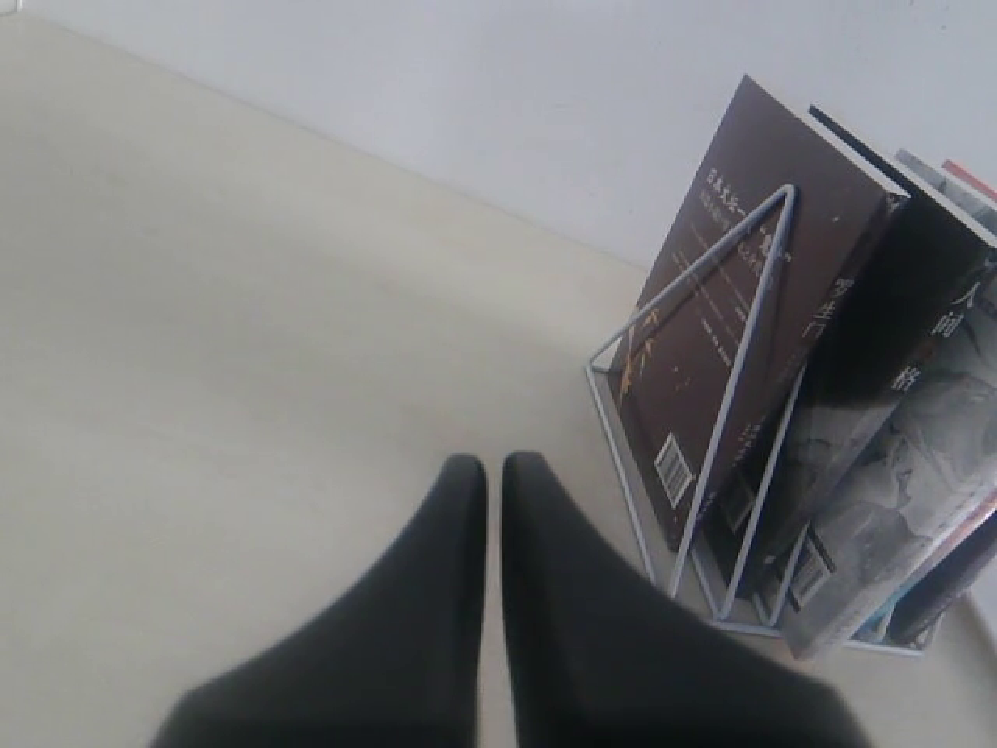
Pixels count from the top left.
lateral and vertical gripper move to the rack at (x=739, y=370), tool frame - 11.5 centimetres to the right, 7.2 centimetres down
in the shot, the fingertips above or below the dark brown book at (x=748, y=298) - below
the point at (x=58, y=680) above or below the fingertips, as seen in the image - below
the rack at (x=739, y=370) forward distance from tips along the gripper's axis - 24.0 centimetres
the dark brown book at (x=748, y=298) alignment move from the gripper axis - 12.2 centimetres to the right, 4.2 centimetres down
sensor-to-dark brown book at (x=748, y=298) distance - 37.7 centimetres
